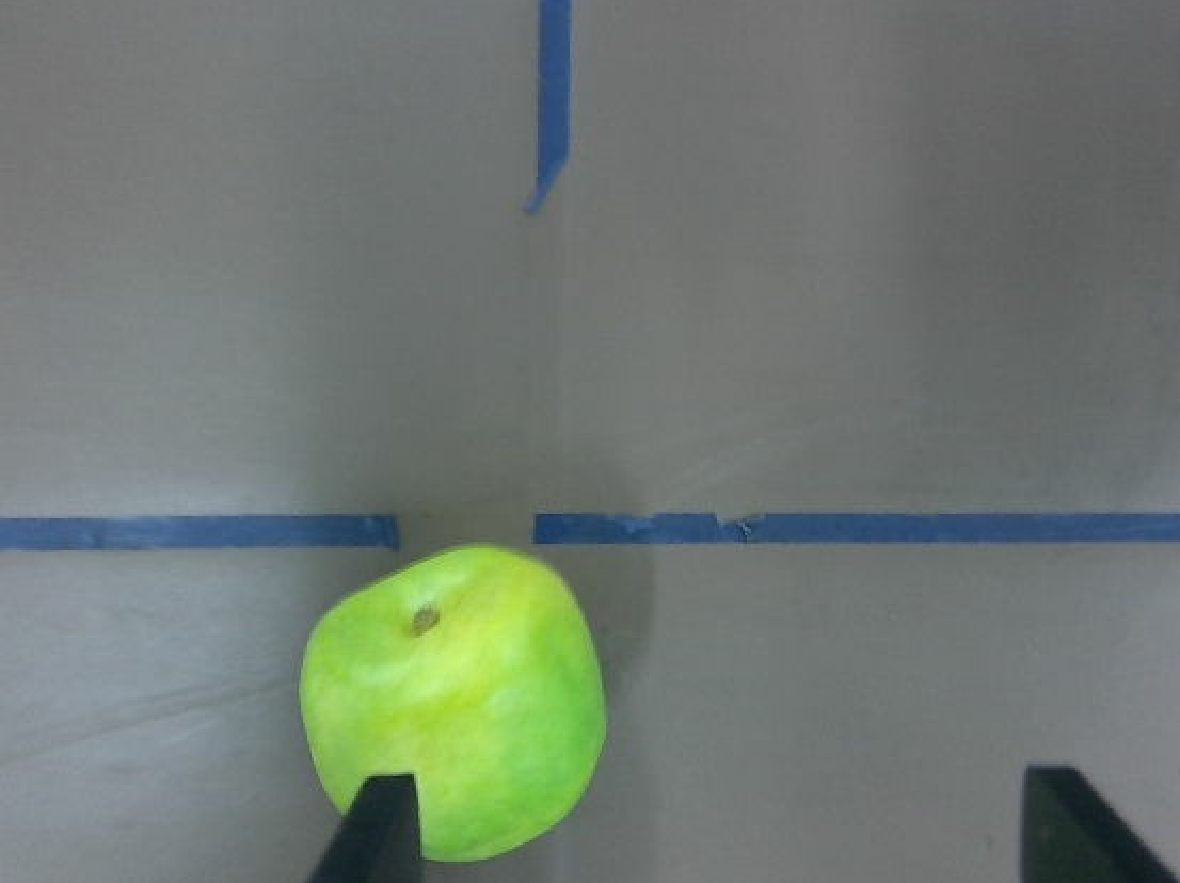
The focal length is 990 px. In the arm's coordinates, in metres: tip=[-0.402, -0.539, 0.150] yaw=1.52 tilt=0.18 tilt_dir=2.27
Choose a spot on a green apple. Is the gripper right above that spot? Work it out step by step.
Green apple: at (449, 677)
Where the gripper would land: (614, 622)
Error right in the picture ~ -0.049 m
Error up in the picture ~ -0.001 m
Picture right, in the arm's axes = (cos(yaw), sin(yaw)) = (cos(1.52), sin(1.52)) = (0.051, 0.999)
Picture up, in the arm's axes = (-sin(yaw), cos(yaw)) = (-0.999, 0.051)
Move = error right * picture right + error up * picture up = -0.049 * (0.051, 0.999) + (-0.001) * (-0.999, 0.051) = (-0.001, -0.049) m
Goal = tip + move = (-0.402, -0.539) + (-0.001, -0.049) = (-0.403, -0.588) m
Length of the move = sqrt((-0.001)**2 + (-0.049)**2) = 0.049 m
Lined up (within 0.02 m)? 0.049 >= 0.02, so no
